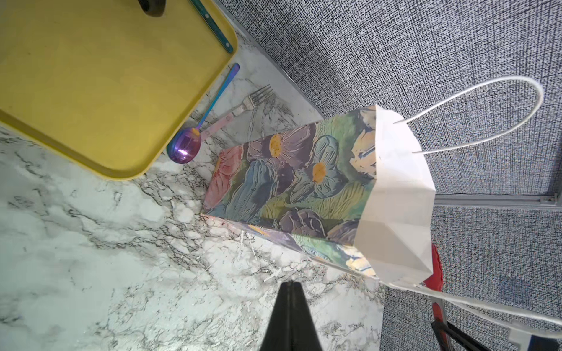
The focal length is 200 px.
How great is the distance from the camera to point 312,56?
452mm

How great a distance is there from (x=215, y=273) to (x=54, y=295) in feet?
0.585

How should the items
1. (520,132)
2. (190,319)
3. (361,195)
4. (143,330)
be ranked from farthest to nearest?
1. (520,132)
2. (190,319)
3. (143,330)
4. (361,195)

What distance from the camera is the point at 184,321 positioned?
297mm

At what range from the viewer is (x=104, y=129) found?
0.818 ft

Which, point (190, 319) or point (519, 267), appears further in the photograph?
point (519, 267)

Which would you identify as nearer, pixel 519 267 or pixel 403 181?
pixel 403 181

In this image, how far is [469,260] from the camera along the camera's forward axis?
694 millimetres

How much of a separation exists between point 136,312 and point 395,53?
591 mm

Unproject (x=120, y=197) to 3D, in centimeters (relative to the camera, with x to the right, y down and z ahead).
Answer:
(-20.2, 2.6, 25.7)

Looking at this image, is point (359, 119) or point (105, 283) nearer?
point (359, 119)

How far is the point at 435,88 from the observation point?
0.425m

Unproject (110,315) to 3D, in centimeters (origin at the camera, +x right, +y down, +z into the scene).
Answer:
(-20.7, 16.0, 24.4)

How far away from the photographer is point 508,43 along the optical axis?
0.316 m

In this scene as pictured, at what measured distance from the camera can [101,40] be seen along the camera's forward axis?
25.2 cm

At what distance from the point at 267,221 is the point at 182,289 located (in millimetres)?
207

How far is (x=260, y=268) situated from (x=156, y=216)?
21.1 centimetres

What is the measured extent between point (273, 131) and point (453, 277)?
2.753ft

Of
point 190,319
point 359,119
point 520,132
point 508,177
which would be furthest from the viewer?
point 508,177

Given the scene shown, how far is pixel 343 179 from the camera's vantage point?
15.1 centimetres

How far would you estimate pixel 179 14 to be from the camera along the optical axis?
0.313 m

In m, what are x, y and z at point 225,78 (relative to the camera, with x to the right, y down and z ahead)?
(-0.099, -0.164, 0.363)

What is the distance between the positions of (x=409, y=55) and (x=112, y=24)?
0.484 metres
